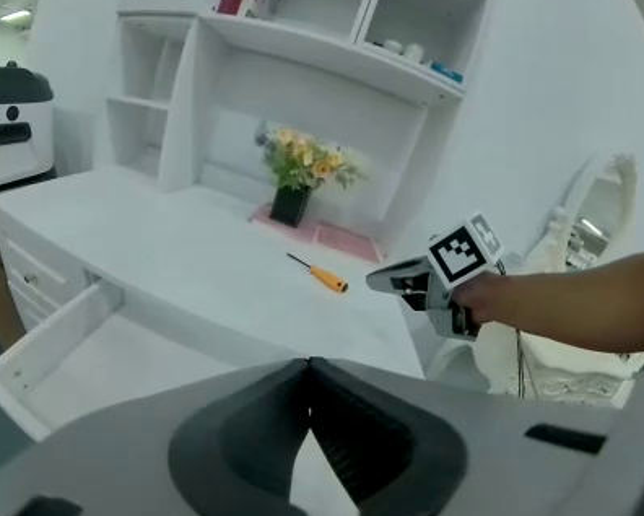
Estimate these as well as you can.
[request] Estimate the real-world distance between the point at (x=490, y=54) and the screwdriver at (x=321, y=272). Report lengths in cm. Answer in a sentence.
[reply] A string stretched from the point at (x=490, y=54) to the screwdriver at (x=321, y=272) would measure 95.4 centimetres.
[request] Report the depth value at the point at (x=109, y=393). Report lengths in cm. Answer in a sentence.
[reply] The image puts the point at (x=109, y=393) at a depth of 27.6 centimetres.
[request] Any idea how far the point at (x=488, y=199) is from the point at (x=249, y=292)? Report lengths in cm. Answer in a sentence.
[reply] The real-world distance between the point at (x=488, y=199) and the point at (x=249, y=292) is approximately 91.9 centimetres.
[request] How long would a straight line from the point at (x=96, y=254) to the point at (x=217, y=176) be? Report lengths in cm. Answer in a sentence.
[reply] The point at (x=96, y=254) and the point at (x=217, y=176) are 56.7 centimetres apart.
